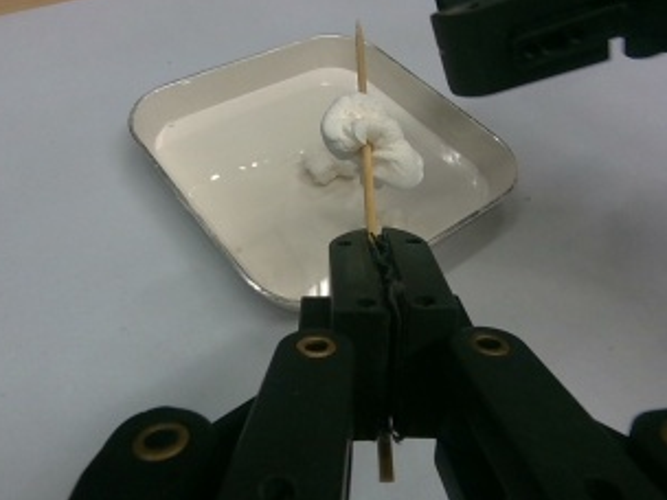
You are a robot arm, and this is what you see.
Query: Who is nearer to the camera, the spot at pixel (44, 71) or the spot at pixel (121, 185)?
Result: the spot at pixel (121, 185)
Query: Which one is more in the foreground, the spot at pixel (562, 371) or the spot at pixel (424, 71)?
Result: the spot at pixel (562, 371)
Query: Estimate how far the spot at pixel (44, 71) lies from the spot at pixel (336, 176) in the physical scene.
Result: about 18.2 cm
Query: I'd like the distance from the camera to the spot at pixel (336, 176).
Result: about 23.9 cm
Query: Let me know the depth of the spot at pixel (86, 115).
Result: about 25.2 cm
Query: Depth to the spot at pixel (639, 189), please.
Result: about 26.1 cm
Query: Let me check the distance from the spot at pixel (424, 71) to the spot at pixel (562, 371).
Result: about 20.4 cm
